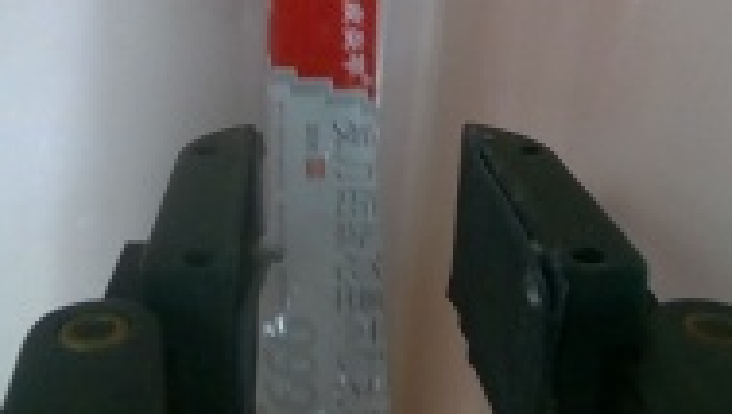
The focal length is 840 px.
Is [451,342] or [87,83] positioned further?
[451,342]

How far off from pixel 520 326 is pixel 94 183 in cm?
10.9

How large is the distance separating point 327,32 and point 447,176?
0.161 feet

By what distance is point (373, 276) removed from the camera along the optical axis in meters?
0.17

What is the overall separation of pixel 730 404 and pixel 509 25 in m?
0.12

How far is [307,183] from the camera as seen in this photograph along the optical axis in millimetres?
159

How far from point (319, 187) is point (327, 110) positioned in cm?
1.5

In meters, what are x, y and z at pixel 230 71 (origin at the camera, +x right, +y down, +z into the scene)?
(-0.029, -0.028, 0.173)

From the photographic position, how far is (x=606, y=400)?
80 millimetres

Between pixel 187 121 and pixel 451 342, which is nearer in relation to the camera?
pixel 187 121

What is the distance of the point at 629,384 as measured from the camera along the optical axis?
7.4cm

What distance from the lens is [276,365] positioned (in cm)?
16.6

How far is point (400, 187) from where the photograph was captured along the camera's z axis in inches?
7.44

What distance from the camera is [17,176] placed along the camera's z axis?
0.16 meters

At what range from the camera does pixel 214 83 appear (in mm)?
172

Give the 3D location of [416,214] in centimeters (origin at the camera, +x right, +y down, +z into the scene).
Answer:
(1.1, 0.1, 19.1)

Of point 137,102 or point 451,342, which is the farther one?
point 451,342

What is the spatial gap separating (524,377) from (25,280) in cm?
11.6

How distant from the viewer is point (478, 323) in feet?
0.32

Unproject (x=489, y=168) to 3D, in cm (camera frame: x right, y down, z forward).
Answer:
(1.4, -0.5, 9.7)

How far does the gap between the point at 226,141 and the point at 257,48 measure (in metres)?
0.07
